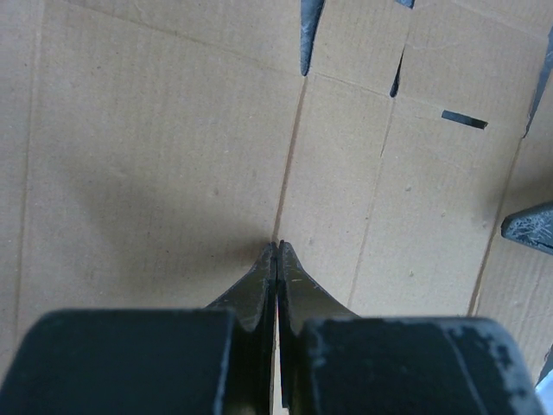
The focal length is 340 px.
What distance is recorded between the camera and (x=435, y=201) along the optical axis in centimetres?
18.6

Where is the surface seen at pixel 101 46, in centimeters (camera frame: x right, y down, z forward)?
(-6.1, -5.5, 11.3)

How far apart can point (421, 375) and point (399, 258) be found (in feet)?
0.538

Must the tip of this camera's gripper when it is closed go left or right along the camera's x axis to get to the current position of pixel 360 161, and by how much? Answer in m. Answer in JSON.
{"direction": "right", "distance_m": 0.040}

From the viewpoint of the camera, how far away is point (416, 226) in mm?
185

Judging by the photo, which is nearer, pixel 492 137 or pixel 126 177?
pixel 126 177

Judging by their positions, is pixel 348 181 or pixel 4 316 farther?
pixel 348 181

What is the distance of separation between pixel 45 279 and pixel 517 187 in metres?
0.246

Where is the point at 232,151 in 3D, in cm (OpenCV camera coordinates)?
(-2.0, -2.3, 13.7)

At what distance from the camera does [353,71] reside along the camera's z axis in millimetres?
150

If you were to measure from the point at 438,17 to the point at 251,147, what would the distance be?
11.1 centimetres

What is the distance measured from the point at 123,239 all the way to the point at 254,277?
5.8 cm

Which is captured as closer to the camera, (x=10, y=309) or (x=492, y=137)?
(x=10, y=309)

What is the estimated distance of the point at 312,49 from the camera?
141 millimetres

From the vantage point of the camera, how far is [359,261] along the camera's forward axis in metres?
0.174

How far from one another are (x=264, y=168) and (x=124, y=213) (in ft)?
0.189

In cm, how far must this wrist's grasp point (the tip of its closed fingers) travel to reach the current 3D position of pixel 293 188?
2.9

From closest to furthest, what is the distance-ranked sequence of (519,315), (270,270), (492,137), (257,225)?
(270,270) → (257,225) → (492,137) → (519,315)

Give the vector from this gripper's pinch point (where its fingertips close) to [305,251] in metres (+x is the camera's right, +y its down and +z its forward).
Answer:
(0.014, 0.001, 0.012)

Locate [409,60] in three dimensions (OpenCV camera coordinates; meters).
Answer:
(0.061, -0.071, 0.160)

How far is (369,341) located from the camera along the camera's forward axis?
0.032 metres

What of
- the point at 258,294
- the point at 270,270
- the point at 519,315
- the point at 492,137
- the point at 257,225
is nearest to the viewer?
the point at 258,294

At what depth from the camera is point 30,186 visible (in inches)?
4.46

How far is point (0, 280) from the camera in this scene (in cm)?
11.5

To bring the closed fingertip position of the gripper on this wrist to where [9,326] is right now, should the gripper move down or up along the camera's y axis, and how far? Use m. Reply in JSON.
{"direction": "down", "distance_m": 0.022}

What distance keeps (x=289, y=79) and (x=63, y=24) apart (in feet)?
0.264

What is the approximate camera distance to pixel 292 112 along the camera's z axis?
0.143 m
